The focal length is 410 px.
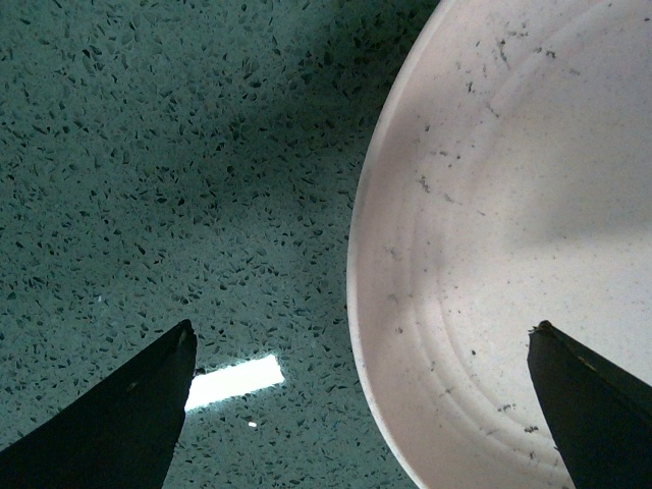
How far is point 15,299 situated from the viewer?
0.135 metres

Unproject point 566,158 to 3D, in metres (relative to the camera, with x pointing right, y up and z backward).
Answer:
(0.074, 0.028, -0.123)

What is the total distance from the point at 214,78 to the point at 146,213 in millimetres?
47

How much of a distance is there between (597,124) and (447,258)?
0.059 meters

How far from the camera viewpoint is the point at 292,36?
11.6cm

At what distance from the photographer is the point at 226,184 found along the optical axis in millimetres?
126

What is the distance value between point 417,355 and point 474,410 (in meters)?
0.030

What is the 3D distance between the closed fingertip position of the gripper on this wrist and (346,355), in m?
0.041

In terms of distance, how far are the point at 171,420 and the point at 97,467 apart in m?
0.025

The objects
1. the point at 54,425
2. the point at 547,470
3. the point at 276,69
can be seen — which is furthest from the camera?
the point at 547,470

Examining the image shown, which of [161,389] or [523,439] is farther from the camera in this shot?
[523,439]

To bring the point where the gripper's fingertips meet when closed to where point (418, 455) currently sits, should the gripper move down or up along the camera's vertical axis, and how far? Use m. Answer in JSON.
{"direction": "down", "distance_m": 0.040}

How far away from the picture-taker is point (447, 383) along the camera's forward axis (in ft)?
0.451

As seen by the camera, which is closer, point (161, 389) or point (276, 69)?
point (161, 389)

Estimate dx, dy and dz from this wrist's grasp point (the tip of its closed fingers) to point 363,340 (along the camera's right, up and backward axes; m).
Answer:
(0.001, -0.002, -0.005)

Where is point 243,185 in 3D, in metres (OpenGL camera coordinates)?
(-0.025, 0.020, -0.127)

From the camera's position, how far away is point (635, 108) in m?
0.120

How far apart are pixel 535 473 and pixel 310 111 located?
14.4 cm

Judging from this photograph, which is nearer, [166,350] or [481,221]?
[166,350]

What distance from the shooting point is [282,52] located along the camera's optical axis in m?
0.117

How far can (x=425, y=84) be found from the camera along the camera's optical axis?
0.102m

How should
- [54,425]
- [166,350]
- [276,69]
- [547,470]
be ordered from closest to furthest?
[54,425] → [166,350] → [276,69] → [547,470]

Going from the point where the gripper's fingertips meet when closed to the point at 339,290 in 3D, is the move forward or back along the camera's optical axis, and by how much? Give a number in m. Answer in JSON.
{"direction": "forward", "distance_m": 0.033}

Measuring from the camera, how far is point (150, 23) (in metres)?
0.116

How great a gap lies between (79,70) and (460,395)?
158mm

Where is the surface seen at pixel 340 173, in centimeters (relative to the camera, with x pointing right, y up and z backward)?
(0.5, 2.4, -12.5)

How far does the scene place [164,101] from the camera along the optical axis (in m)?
0.121
